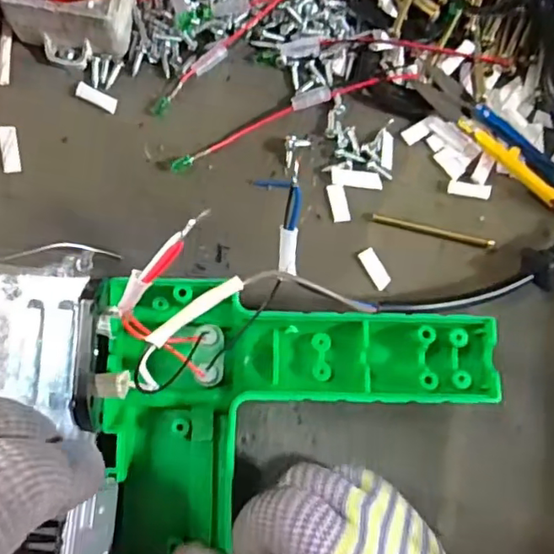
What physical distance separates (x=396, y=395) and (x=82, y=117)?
184 mm

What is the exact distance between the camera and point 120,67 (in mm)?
265

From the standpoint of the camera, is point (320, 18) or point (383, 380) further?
point (320, 18)

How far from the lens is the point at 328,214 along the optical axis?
268 millimetres

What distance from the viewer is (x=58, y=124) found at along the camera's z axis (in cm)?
25.7

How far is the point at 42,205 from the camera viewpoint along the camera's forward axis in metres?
0.249

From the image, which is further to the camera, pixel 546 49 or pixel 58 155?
pixel 546 49

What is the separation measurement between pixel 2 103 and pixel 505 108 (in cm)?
24.0

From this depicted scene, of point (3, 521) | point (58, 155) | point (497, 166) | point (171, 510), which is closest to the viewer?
point (3, 521)

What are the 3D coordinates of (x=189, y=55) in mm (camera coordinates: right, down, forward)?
(-42, -106, 270)

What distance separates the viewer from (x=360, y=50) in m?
0.282

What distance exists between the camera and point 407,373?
0.761ft

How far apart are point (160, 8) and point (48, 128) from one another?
0.080 metres

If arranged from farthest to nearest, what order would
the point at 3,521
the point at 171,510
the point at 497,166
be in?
the point at 497,166 > the point at 171,510 > the point at 3,521

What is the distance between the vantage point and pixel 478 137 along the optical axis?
277 mm

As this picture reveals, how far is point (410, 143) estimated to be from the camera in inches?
11.04

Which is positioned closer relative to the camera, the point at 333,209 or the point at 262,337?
the point at 262,337

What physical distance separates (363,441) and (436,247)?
95 millimetres

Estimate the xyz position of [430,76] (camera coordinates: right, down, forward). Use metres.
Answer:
(0.075, -0.098, 0.282)

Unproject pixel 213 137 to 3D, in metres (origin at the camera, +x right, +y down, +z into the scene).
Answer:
(-0.030, -0.066, 0.268)

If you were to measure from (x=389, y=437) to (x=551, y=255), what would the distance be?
0.110m

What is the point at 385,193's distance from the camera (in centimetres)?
27.4

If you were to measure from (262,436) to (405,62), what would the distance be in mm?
190
